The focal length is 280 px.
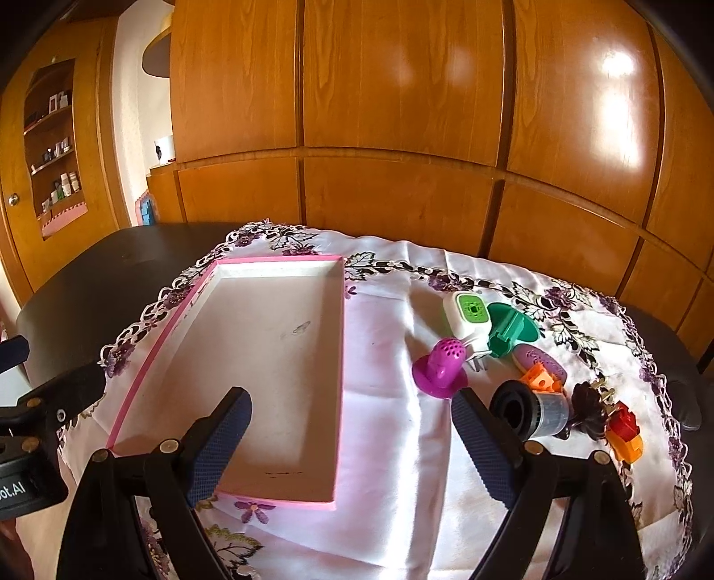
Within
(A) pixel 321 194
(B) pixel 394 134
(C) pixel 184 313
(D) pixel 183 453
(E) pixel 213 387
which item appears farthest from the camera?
(A) pixel 321 194

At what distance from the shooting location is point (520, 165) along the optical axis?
0.372m

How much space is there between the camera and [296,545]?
0.130m

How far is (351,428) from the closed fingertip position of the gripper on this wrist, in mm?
98

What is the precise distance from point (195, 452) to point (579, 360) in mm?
402

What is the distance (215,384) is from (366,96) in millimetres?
500

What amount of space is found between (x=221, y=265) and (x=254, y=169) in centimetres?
29.3

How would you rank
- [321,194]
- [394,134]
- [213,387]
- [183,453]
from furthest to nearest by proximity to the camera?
[321,194] > [394,134] > [213,387] > [183,453]

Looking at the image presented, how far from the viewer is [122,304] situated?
0.339 metres

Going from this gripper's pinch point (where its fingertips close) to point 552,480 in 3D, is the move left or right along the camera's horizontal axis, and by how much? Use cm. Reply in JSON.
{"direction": "right", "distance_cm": 5.5}

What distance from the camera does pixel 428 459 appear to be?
18.7 centimetres

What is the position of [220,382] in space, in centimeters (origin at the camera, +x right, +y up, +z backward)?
(-12.3, -6.7, -23.4)

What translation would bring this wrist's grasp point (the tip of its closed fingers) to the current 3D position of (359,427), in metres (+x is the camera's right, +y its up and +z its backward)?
(0.006, -0.057, -0.081)

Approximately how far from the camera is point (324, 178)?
0.499 metres

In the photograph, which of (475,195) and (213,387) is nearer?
(213,387)

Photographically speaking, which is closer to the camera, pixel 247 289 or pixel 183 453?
pixel 183 453

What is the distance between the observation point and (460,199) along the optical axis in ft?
1.479

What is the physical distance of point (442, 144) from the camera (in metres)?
0.398

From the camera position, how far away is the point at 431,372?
0.792 ft

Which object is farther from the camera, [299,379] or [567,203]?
[567,203]

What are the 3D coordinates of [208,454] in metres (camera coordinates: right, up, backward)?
(-0.045, -0.045, -0.070)

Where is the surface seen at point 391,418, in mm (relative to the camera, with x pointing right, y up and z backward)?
(34, -89, -217)

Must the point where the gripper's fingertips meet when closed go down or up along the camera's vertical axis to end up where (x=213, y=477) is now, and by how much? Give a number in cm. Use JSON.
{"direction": "down", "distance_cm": 1.8}

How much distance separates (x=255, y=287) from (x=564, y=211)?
22.31 inches

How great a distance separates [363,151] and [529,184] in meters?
0.318

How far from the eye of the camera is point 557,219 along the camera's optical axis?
0.401 meters

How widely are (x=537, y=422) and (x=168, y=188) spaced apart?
920 mm
